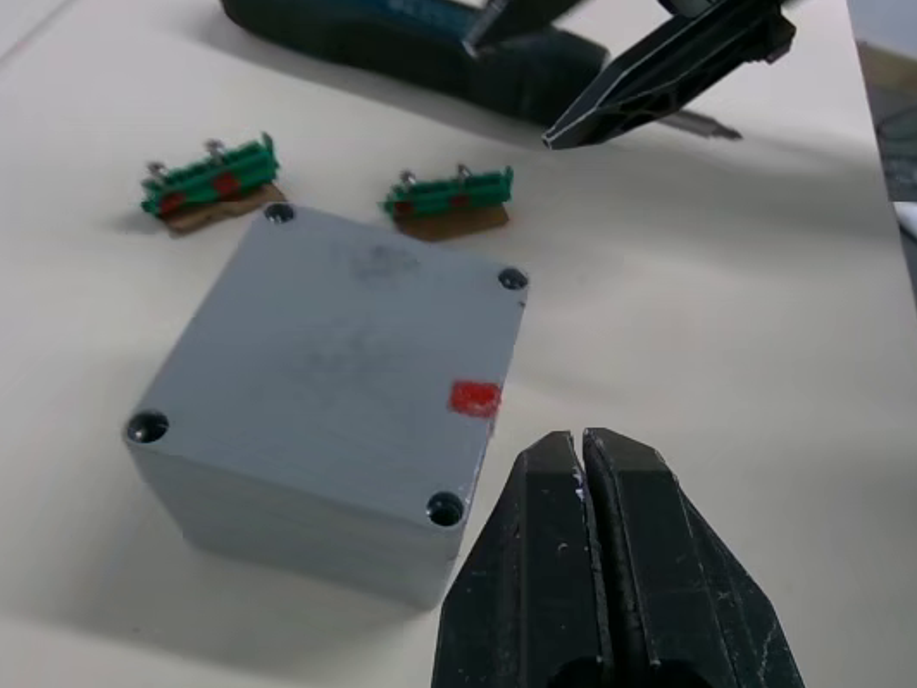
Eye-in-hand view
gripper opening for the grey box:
2.8 inches
